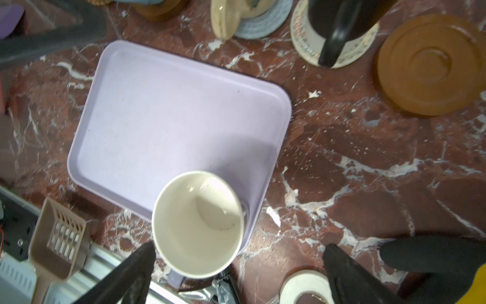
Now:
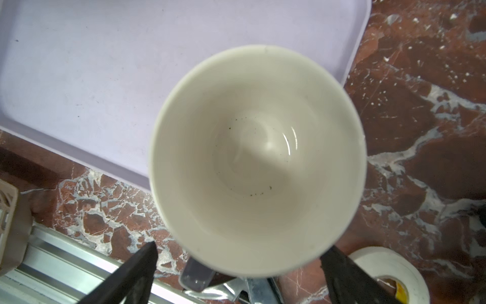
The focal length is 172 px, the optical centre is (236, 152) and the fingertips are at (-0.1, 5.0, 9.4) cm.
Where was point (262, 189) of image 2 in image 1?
[228, 226]
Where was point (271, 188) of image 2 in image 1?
[233, 225]
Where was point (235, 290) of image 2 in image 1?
[210, 294]
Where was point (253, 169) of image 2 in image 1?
[222, 212]
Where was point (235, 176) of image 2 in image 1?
[211, 217]
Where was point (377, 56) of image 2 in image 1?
[303, 136]
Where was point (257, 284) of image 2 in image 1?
[223, 289]
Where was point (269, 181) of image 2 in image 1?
[232, 221]
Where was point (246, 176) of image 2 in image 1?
[218, 217]
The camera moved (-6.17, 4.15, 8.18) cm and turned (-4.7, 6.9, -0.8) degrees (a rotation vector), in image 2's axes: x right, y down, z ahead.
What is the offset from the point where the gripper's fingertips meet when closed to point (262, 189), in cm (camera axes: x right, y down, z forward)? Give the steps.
Match in image 1: (228, 226)
Lens distortion: small
Without the rotation = (228, 226) rotated by (4.7, -6.9, 0.8) degrees = (207, 210)
Shift in x = 207 - 262 = -55 px
Pixels from centre = 207 - 236 = -29 px
Depth = (focal length * move right - pixels from centre * move ahead) / shift = (172 * (-6.17) - (-29) * 8.18) / (-55) = (-1061.24 - (-237.22)) / (-55) = -824.02 / (-55) = 15.0 cm
Right of the camera ~ 2.3 cm
Down from the camera ~ 3.0 cm
Offset = (right, down, depth) - fingertips = (2.3, 3.0, 15.0) - (-0.1, 5.0, 9.4) = (2.4, -2.0, 5.6) cm
Between the fingers? no
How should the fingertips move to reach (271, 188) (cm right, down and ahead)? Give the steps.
Match in image 1: (233, 225)
Lens distortion: small
Without the rotation = (233, 225) rotated by (4.7, -6.9, 0.8) degrees = (212, 209)
Shift in x = 212 - 271 = -59 px
Pixels from centre = 212 - 236 = -24 px
Depth = (focal length * move right - pixels from centre * move ahead) / shift = (172 * (-6.17) - (-24) * 8.18) / (-59) = (-1061.24 - (-196.32)) / (-59) = -864.92 / (-59) = 14.7 cm
Right of the camera ~ 3.0 cm
Down from the camera ~ 2.9 cm
Offset = (right, down, depth) - fingertips = (3.0, 2.9, 14.7) - (-0.1, 5.0, 9.4) = (3.1, -2.1, 5.3) cm
Between the fingers? no
